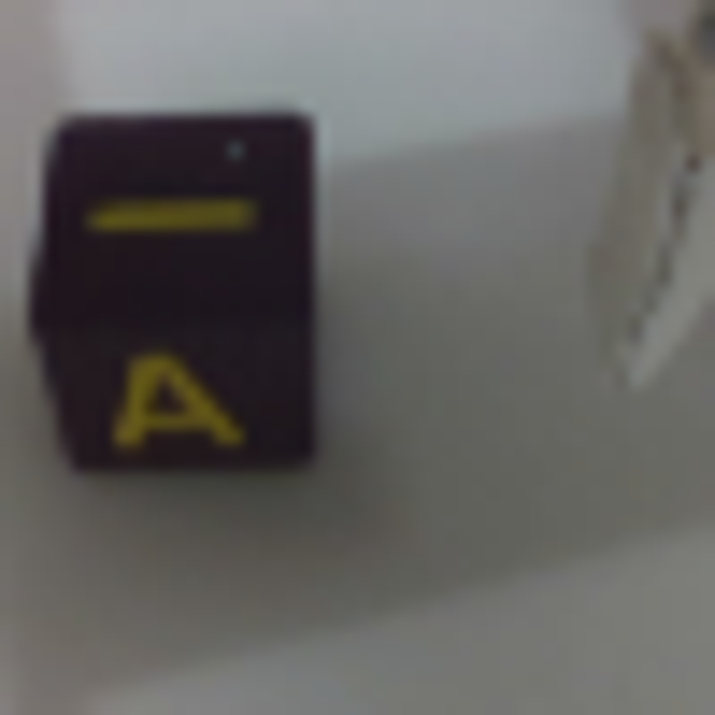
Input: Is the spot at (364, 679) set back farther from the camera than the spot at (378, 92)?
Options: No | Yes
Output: No
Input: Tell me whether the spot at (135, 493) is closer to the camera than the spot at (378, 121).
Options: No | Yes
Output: Yes
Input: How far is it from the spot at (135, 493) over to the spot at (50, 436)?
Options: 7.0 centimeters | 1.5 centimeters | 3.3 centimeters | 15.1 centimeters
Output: 1.5 centimeters
